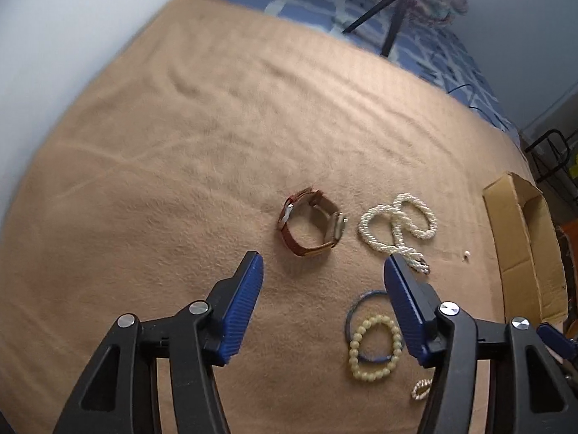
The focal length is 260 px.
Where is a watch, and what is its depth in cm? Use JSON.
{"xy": [335, 221], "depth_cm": 23.1}
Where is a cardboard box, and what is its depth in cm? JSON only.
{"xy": [524, 236], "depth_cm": 28.2}
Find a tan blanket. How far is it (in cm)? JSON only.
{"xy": [172, 166], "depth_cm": 20.9}
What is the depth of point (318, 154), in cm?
28.3
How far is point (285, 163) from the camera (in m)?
0.260
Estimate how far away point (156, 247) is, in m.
0.173
